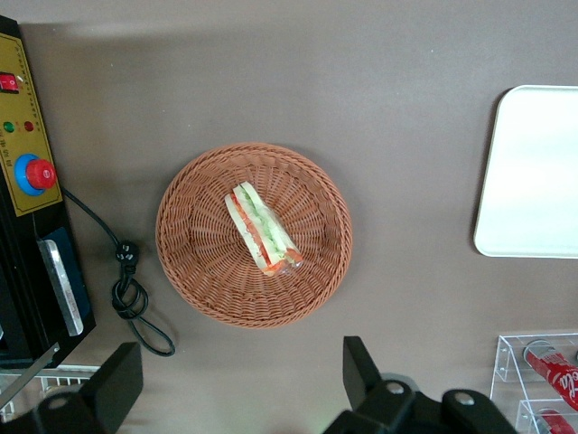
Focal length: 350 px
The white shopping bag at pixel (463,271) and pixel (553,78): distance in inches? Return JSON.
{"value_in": null}
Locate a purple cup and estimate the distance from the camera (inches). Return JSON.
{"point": null, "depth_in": null}
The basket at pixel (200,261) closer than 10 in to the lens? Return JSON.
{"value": false}
